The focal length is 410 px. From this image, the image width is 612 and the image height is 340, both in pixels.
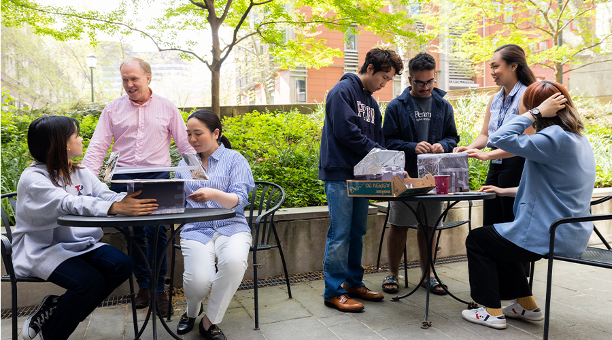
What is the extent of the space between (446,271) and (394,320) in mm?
1443

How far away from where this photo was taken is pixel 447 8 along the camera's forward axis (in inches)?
795

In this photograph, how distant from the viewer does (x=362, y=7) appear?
291 inches

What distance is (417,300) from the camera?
10.9ft

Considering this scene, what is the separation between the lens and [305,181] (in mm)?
4781

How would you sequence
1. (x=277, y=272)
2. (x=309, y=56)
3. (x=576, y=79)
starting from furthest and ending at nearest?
1. (x=576, y=79)
2. (x=309, y=56)
3. (x=277, y=272)

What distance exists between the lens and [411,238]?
4496mm

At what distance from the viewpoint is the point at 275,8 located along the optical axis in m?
6.74

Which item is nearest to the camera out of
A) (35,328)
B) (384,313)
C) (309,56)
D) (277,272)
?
(35,328)

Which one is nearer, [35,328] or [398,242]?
[35,328]

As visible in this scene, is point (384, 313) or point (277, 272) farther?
point (277, 272)

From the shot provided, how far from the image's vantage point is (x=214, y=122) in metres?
2.84

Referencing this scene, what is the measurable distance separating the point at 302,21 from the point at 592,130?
6.07 m

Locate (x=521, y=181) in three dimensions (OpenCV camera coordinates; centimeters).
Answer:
(135, 7, 260)

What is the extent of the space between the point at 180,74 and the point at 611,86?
1319 inches

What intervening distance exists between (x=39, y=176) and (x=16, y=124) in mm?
5596

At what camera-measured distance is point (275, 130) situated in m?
5.84

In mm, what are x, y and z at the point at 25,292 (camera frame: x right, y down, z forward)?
(-2174, 946, 3215)

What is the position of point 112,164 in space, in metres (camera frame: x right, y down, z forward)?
(-0.99, -0.03, 2.13)

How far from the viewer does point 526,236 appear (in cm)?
245

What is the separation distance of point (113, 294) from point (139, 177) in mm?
1105

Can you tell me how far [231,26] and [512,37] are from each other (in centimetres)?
715

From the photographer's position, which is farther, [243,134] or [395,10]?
[395,10]
